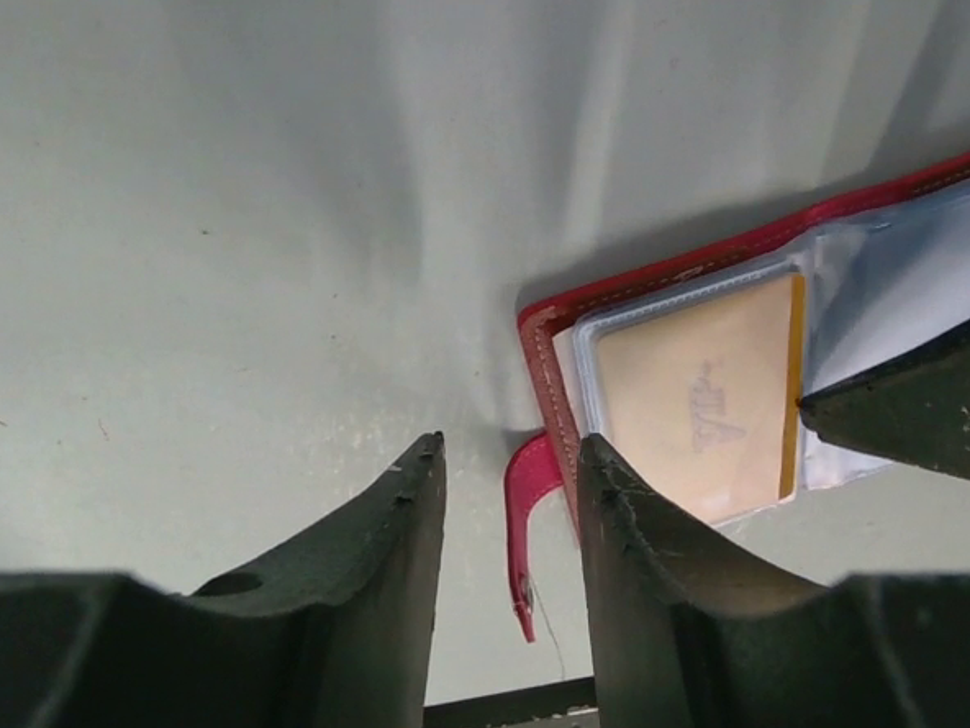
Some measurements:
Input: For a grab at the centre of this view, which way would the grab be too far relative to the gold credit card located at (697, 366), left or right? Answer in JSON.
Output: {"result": "left"}
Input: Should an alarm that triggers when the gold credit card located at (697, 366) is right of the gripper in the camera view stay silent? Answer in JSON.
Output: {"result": "no"}
